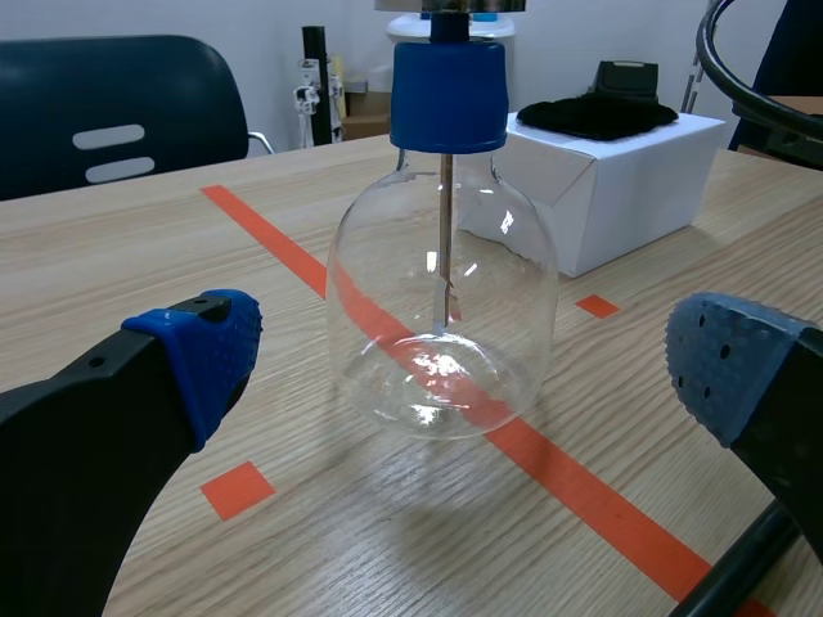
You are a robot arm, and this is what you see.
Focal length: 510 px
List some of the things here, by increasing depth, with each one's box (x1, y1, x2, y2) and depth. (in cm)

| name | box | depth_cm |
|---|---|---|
| clear glass flask | [327, 150, 558, 438] | 16.4 |
| white box | [495, 114, 724, 278] | 29.4 |
| black fuzzy cloth | [518, 94, 679, 141] | 32.6 |
| black chair | [0, 36, 273, 201] | 74.8 |
| cardboard box | [342, 114, 391, 141] | 208.4 |
| cardboard box | [346, 91, 391, 117] | 213.7 |
| black electronic device | [589, 60, 658, 103] | 226.6 |

